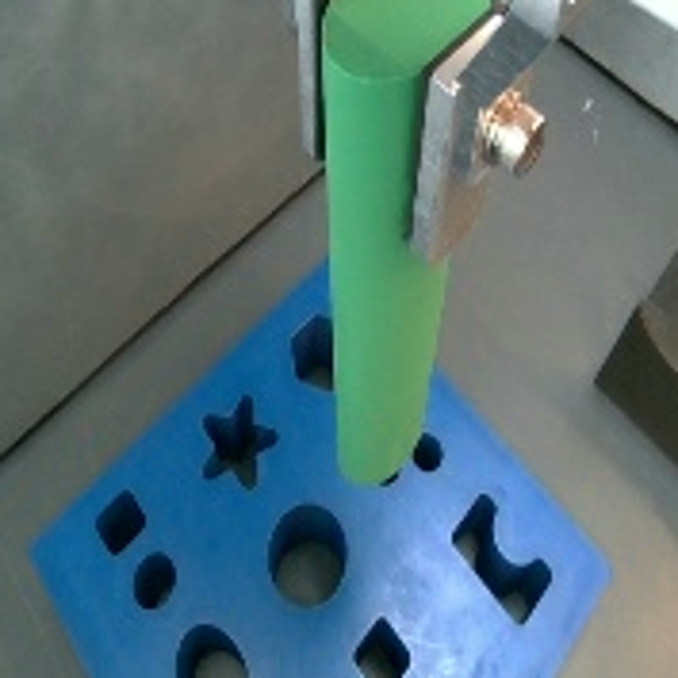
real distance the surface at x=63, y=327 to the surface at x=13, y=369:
36 mm
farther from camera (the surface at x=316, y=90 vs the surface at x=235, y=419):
the surface at x=235, y=419
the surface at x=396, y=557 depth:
333 mm
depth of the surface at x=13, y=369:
397 mm
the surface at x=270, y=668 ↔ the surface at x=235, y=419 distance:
112 mm
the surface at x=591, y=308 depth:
462 mm
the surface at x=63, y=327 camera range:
411 mm
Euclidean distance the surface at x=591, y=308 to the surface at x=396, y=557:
236 mm
